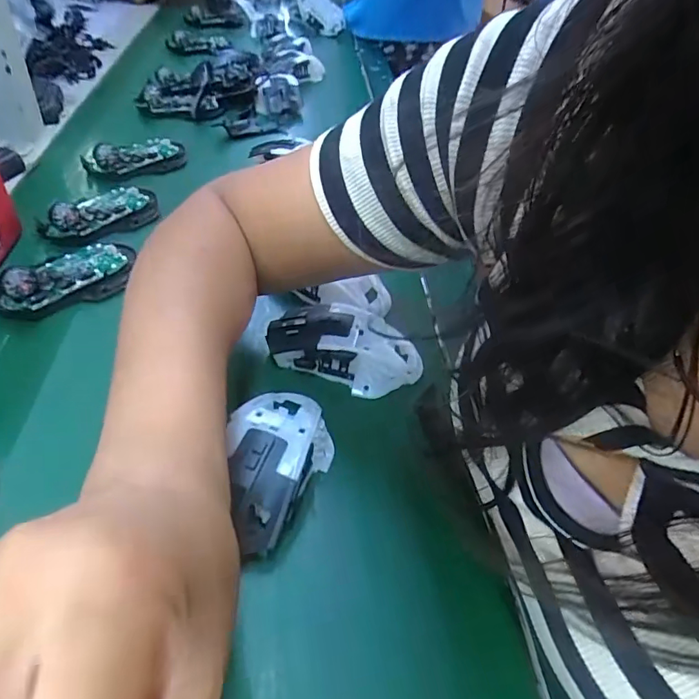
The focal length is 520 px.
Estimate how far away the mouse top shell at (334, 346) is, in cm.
38.6
